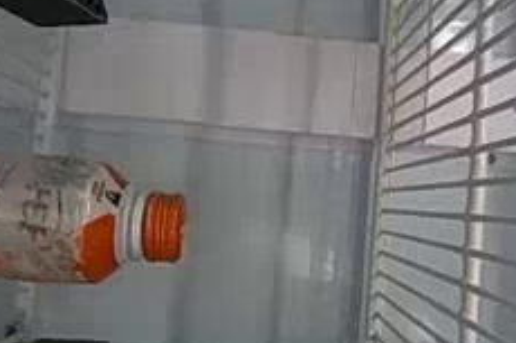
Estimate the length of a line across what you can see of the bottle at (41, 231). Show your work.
Physical size ≈ 6.3 cm
Endpoints: (40, 281), (44, 156)
Apparent size = √((44 - 40)² + (281 - 156)²) = 125 px
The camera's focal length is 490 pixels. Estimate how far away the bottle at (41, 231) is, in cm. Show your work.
Depth = focal length · physical size / apparent size = 490 · 6.3 / 125 = 24.7 cm
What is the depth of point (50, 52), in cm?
39.0
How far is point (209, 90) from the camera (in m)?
0.41
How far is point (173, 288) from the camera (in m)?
0.41
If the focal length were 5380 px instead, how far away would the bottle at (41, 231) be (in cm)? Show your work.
Depth = focal length · physical size / apparent size = 5380 · 6.3 / 125 = 271.2 cm
